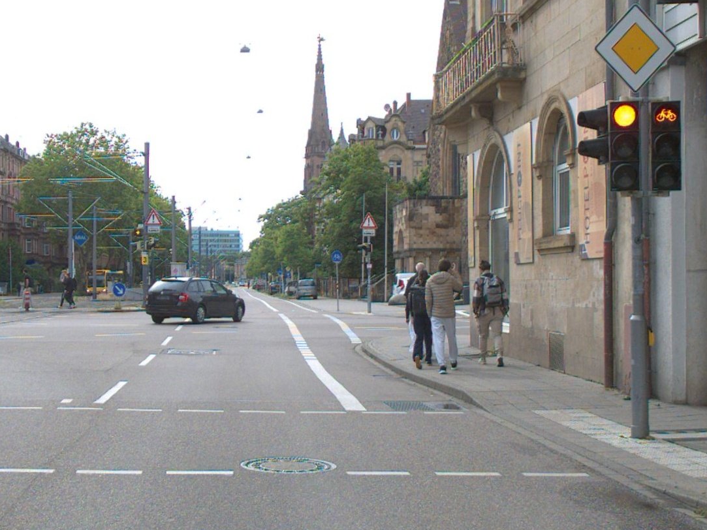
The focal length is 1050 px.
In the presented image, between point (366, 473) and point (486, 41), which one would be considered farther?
point (486, 41)

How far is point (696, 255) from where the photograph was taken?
1260 centimetres

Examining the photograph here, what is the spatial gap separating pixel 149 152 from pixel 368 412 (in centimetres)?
3942

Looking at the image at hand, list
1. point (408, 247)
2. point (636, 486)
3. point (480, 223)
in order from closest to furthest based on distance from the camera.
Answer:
point (636, 486) → point (480, 223) → point (408, 247)

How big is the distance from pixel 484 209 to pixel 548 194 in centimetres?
438

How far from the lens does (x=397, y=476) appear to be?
808 cm

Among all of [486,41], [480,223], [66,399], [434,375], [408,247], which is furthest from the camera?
[408,247]

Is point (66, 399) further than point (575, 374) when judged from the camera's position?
No

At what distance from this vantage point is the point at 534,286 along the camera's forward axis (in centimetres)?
1765

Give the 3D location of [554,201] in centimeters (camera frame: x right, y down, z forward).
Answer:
(318, -96, 1710)

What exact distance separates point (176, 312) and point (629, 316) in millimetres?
21377

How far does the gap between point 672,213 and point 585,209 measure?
238 cm

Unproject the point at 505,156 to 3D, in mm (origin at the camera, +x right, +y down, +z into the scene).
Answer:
(2714, -1857, 19247)

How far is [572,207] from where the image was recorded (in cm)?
1562

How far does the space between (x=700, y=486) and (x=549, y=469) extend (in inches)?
48.7

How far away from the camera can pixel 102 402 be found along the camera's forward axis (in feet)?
41.3

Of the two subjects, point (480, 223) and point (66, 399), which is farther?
point (480, 223)

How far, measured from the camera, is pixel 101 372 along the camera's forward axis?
54.8ft

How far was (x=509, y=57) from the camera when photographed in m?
17.8

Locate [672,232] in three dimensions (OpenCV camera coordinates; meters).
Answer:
(3.73, -0.36, 12.76)

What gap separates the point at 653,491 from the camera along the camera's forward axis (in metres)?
7.76

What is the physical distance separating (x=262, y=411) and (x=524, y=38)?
348 inches

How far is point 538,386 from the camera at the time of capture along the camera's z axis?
1406 centimetres
